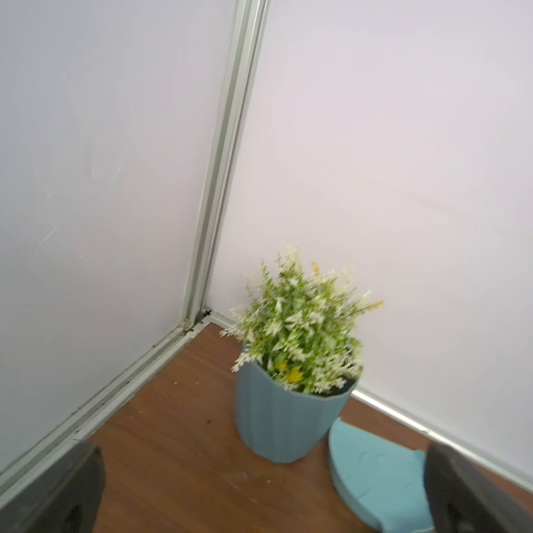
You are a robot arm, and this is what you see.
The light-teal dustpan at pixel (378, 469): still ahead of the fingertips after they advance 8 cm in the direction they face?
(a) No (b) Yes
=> b
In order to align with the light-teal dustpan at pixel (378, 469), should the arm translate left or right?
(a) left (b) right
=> b
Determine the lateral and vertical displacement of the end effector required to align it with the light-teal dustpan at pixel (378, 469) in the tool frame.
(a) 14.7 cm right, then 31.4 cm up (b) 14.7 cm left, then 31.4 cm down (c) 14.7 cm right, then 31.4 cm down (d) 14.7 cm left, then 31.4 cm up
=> c
